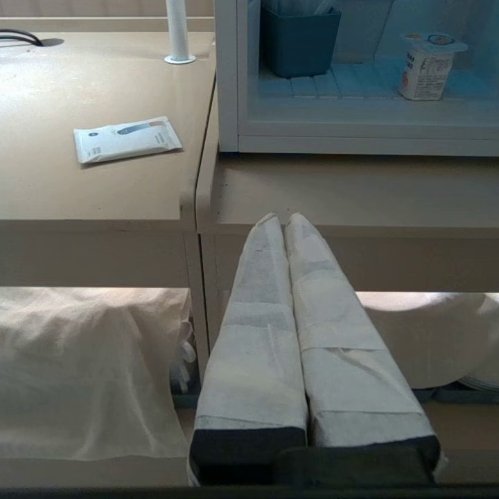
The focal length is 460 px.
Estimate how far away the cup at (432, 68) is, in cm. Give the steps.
Actual size ≈ 7.2 cm
Edge pixels: (430, 100), (436, 34)
Size in the image = √((436 − 430)² + (100 − 34)²) = 66 px
Depth = focal length × actual size ÷ size in the image = 460 × 7.2 ÷ 66 = 50.2 cm
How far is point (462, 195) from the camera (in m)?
0.48
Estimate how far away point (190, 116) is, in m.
0.63
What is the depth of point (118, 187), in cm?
48.8
